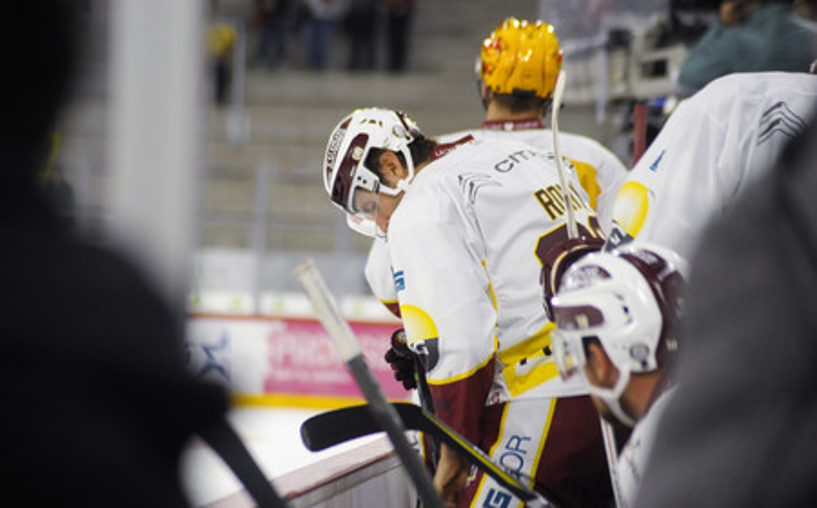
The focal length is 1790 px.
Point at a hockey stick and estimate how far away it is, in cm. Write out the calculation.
Position in the image: (558, 156)
Edges: (560, 71), (570, 236)
Span in the image = sqrt((570 - 560)**2 + (236 - 71)**2) = 165 px
True span ~ 32.3 cm
Distance from the camera = focal length * true span / span in the image = 1790 * 32.3 / 165 = 350.4 cm
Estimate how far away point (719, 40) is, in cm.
468.2
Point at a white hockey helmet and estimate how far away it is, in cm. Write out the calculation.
Position in the image: (620, 312)
Edges: (590, 392), (652, 245)
Span in the image = sqrt((652 - 590)**2 + (392 - 245)**2) = 160 px
True span ~ 27.1 cm
Distance from the camera = focal length * true span / span in the image = 1790 * 27.1 / 160 = 303.2 cm
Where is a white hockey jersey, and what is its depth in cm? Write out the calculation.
Position in the image: (483, 274)
Edges: (472, 438), (487, 140)
Span in the image = sqrt((487 - 472)**2 + (438 - 140)**2) = 298 px
True span ~ 68.2 cm
Distance from the camera = focal length * true span / span in the image = 1790 * 68.2 / 298 = 409.7 cm
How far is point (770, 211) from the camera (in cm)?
203.0
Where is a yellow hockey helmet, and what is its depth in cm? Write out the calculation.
Position in the image: (520, 58)
Edges: (478, 68), (560, 51)
Span in the image = sqrt((560 - 478)**2 + (68 - 51)**2) = 84 px
True span ~ 21.8 cm
Distance from the camera = focal length * true span / span in the image = 1790 * 21.8 / 84 = 464.5 cm
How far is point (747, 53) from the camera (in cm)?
453.9
